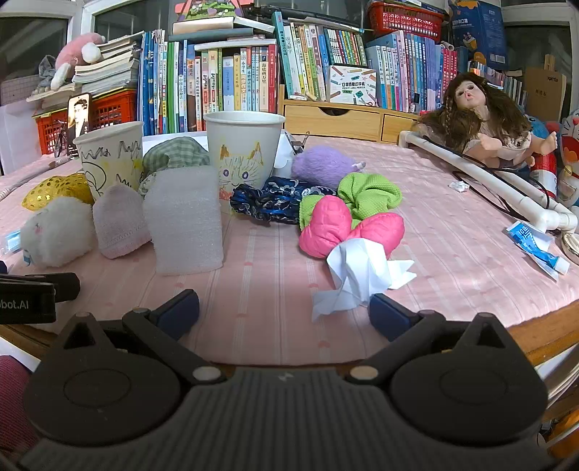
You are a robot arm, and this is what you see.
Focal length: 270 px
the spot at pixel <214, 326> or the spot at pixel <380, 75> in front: the spot at pixel <214, 326>
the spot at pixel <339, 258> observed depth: 14.9 cm
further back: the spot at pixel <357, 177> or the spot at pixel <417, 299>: the spot at pixel <357, 177>
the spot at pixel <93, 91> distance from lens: 47.8 cm
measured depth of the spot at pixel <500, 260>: 19.1 cm
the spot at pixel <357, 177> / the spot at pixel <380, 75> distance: 51.1 cm
